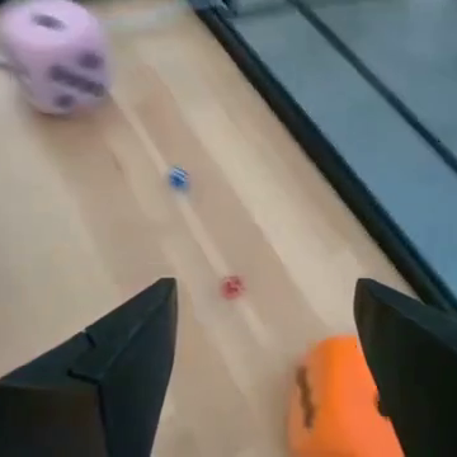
[request] What left-right shift would put the TCP in line with the pink die? Roughly is fine.
[reply] Left 18 cm
[request] vertical offset of the pink die from the tool axis in the gripper frame? Roughly is fine.
[reply] Up 8 cm
[request] How far forward until the jaws are level with the pink die? Roughly is fine.
[reply] 31 cm
